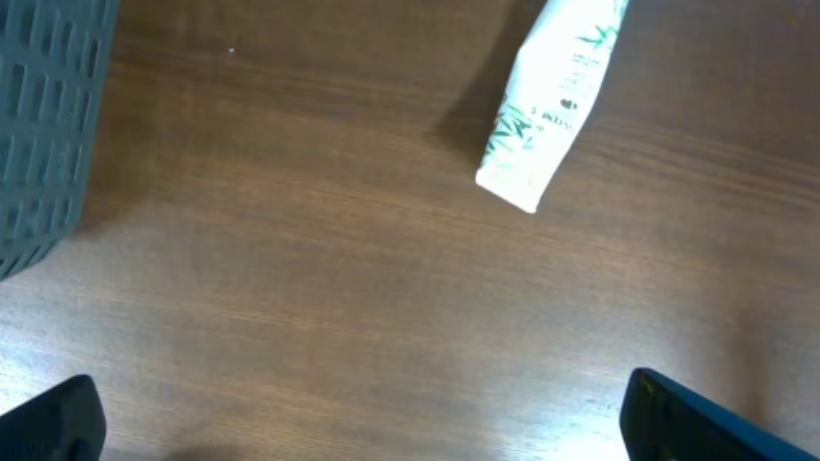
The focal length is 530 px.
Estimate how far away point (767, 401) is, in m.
0.443
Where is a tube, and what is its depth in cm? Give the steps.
Location: (562, 62)
Edge pixels: (522, 46), (602, 77)
Span in the image = √((602 - 522)² + (77 - 46)²) = 86 px
True span ≈ 6.3 cm
Distance = focal length · true span / span in the image = 530 · 6.3 / 86 = 38.8 cm
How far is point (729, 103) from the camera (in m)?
0.430
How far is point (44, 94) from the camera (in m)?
0.308
